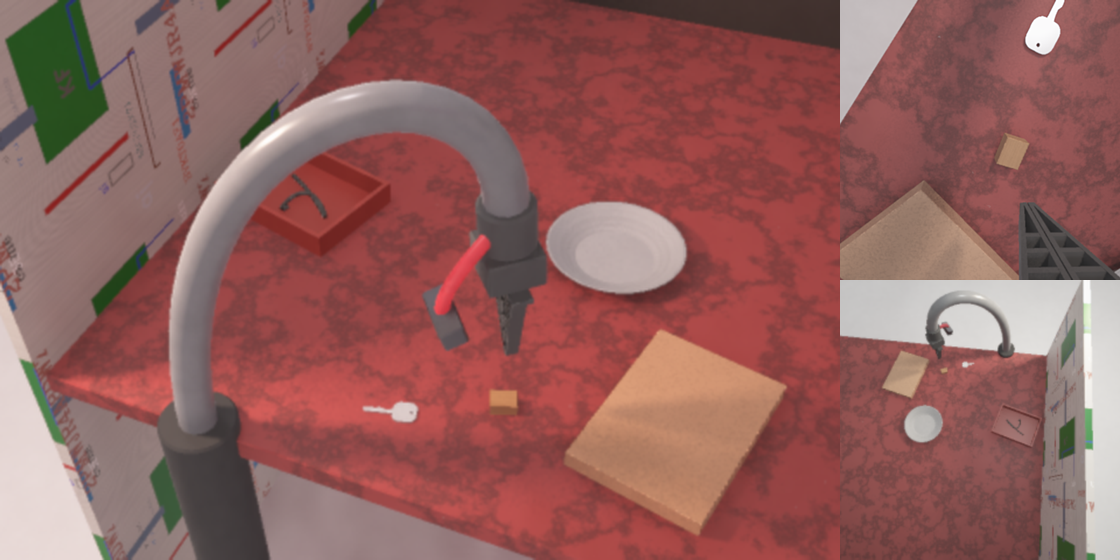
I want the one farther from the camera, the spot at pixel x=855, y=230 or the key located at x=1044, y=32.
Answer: The spot at pixel x=855, y=230.
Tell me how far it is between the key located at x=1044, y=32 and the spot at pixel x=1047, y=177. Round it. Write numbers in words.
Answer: Fifteen centimetres.
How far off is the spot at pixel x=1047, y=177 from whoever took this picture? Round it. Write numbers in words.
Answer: Twenty-four centimetres.
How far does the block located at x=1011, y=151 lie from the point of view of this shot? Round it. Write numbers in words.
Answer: Twenty-one centimetres.
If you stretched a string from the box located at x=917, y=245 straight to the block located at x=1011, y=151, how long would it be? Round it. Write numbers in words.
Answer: Fifteen centimetres.
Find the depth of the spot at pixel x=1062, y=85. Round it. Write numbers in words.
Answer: Twenty-one centimetres.
